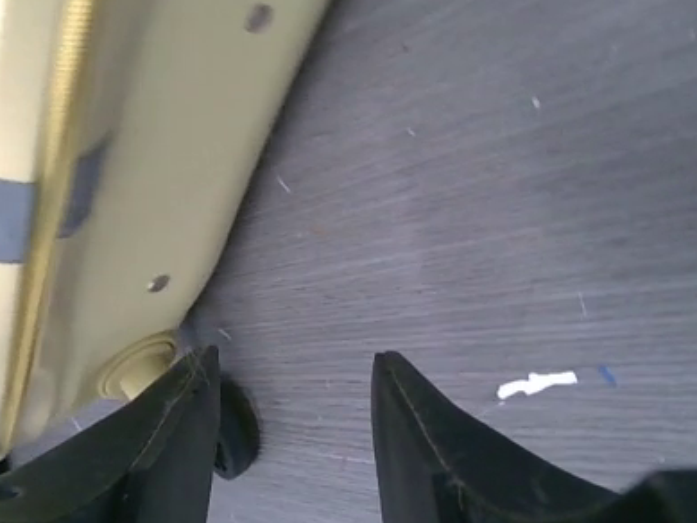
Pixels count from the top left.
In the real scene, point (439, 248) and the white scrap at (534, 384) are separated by 2.2 in, point to point.
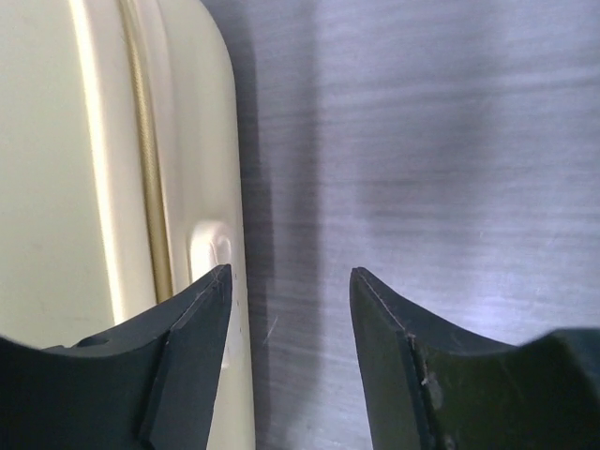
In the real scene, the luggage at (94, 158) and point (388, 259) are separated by 6.7 in, point to point.
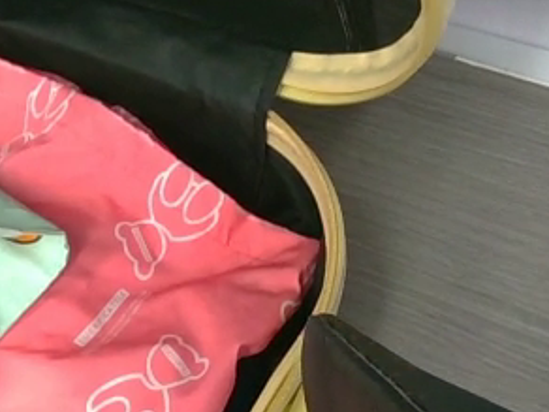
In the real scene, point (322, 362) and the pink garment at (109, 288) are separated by 9.8 in, point to point.
